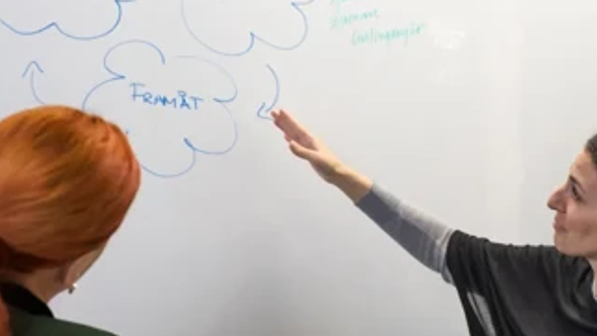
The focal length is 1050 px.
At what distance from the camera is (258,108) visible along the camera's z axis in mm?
1793

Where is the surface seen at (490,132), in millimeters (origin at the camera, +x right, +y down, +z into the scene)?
(374, -68, 2040)

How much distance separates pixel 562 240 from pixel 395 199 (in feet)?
1.01

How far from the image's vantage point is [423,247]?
1.80 metres

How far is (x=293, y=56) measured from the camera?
1829 mm

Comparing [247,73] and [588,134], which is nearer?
[247,73]

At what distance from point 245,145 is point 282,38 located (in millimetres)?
198

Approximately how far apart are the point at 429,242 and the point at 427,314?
0.76 feet

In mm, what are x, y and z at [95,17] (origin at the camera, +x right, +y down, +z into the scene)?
(-317, -234, 1655)

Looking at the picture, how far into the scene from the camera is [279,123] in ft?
5.82

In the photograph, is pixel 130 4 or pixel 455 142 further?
pixel 455 142

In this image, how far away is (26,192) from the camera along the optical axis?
1.03 m

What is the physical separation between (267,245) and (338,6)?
442 millimetres

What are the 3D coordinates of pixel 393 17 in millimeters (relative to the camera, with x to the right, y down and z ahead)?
(175, -274, 1928)

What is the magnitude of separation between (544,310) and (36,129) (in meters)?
0.95

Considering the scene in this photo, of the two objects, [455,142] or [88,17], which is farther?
[455,142]

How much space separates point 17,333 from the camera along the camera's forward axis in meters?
1.04

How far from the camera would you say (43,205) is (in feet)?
3.37

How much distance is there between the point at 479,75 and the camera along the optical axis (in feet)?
6.65

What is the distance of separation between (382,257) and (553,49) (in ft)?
1.85

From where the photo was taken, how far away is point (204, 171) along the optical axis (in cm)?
175
